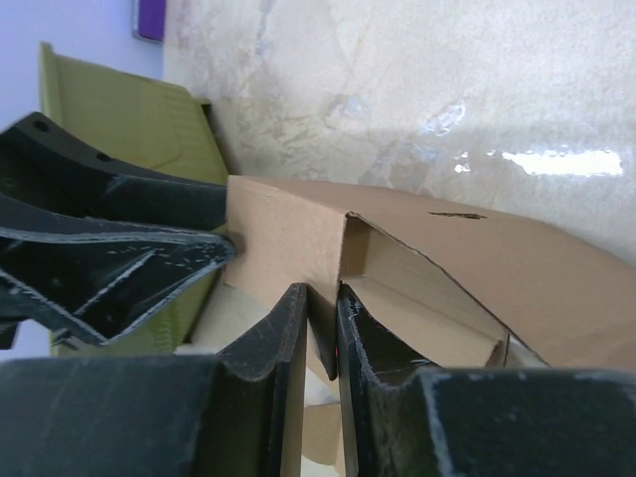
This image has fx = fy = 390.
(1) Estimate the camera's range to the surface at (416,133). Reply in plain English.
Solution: Estimated at 22.8 cm.
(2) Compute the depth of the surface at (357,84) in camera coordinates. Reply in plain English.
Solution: Maybe 26.7 cm.
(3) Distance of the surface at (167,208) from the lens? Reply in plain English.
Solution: Close to 21.4 cm.
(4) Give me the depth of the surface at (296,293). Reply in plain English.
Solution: The camera is 13.0 cm from the surface at (296,293).
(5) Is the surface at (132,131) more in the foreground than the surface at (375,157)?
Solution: no
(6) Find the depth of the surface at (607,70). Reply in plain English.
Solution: Looks like 15.2 cm.
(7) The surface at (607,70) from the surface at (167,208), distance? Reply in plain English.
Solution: My estimate is 21.3 cm.
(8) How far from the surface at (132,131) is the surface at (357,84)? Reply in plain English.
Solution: Somewhere around 21.8 cm.
